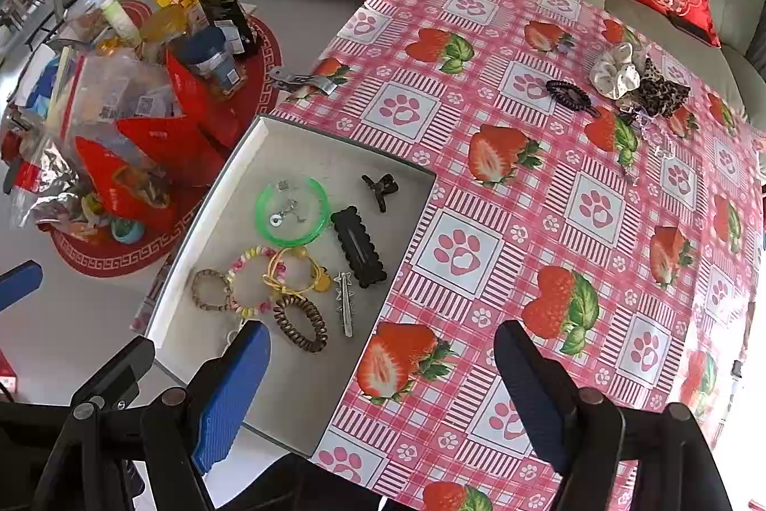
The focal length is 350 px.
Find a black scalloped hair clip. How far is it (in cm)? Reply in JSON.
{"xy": [359, 254], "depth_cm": 33.0}
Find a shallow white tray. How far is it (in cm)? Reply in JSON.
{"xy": [204, 239], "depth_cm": 34.1}
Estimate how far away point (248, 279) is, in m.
0.328
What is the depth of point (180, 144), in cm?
45.4
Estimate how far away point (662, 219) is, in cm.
33.1
